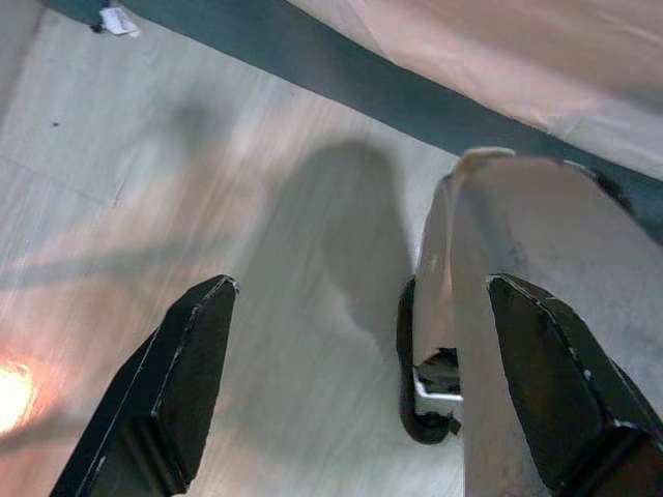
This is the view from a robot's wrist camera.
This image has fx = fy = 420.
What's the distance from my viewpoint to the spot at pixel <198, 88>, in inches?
About 20.9 inches.
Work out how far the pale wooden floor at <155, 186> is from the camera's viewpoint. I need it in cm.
The pale wooden floor at <155, 186> sits about 53.3 centimetres away.
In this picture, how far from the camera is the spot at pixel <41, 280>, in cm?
53.7 centimetres.
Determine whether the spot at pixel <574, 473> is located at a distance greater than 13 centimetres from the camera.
no
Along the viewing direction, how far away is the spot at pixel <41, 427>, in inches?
21.2 inches.
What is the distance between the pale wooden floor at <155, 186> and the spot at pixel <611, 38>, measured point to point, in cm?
49.0 centimetres
